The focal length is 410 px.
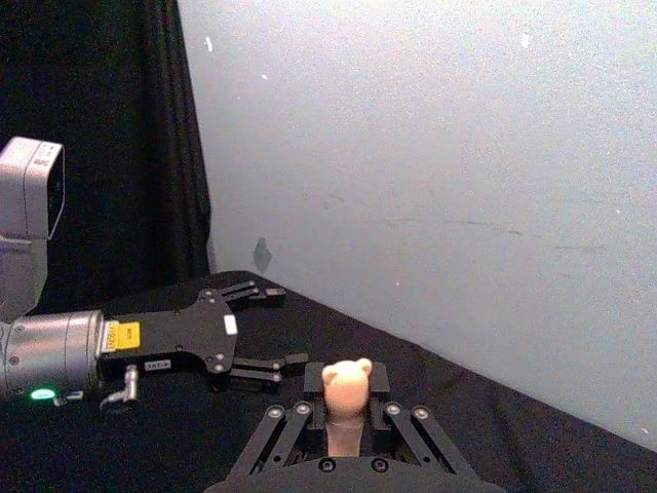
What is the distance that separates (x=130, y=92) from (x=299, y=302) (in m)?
0.58

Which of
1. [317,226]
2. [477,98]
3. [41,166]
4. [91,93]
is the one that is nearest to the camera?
[41,166]

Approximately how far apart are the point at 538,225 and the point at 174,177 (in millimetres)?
741

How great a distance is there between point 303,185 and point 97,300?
0.58m

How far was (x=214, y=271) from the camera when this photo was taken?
98.7 cm

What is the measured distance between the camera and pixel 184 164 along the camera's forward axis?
0.89m

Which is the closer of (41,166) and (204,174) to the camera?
(41,166)

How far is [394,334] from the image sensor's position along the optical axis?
578mm

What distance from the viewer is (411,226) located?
1.700 ft

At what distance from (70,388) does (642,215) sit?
46.4 centimetres

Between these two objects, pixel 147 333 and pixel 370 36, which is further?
pixel 370 36

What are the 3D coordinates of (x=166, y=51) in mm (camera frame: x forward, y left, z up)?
(843, 334, 410)

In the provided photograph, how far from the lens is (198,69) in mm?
839

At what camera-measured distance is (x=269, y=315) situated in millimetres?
654

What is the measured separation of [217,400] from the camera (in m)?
0.45

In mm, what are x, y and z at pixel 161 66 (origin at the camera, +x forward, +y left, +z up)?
(840, 343, 378)

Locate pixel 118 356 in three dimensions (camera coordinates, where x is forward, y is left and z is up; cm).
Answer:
(28.1, 14.5, -7.7)

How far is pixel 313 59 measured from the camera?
1.924 feet

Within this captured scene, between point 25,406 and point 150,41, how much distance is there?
0.72m

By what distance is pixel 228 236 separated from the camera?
2.938 ft

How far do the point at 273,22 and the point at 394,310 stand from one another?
0.48 meters

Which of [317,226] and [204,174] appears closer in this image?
[317,226]

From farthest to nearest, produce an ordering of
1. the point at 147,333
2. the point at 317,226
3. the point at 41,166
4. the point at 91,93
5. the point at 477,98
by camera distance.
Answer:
1. the point at 91,93
2. the point at 317,226
3. the point at 477,98
4. the point at 147,333
5. the point at 41,166
